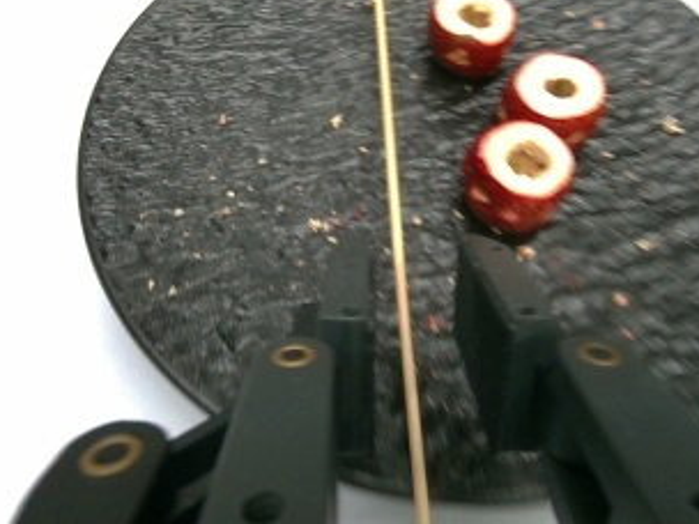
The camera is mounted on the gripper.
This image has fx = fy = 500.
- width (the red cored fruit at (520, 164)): 0.028 m
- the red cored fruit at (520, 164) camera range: 0.140 m
